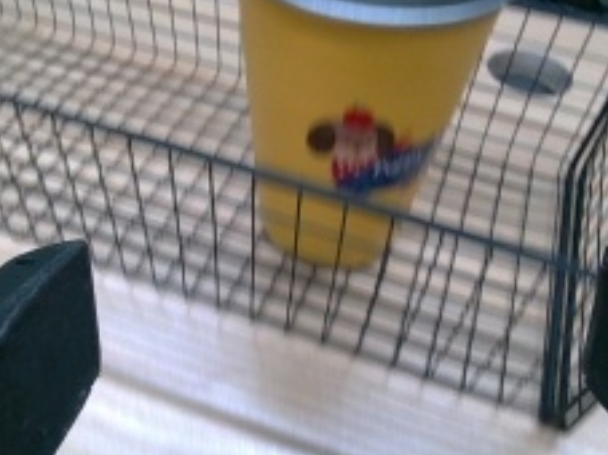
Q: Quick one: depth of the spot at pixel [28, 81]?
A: 30.8 centimeters.
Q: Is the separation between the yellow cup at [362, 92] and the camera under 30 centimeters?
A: Yep.
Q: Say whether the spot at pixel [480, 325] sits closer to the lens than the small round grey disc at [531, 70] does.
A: Yep.
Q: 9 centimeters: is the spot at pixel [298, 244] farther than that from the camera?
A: Yep.
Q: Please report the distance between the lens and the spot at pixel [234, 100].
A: 31.0 centimeters.
